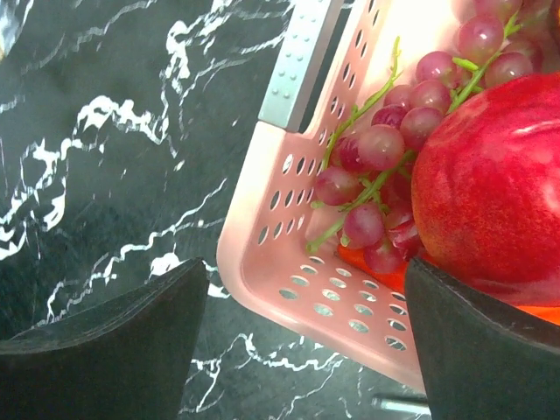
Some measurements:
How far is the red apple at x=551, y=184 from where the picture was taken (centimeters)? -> About 9.1cm from the camera.
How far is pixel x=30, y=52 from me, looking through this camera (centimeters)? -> It's 26.1cm away.
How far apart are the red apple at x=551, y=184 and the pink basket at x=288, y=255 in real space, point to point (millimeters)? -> About 112mm apart.
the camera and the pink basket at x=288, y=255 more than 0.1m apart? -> yes
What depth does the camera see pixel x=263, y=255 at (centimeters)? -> 15.2cm.
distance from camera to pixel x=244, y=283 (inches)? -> It's 5.4in away.
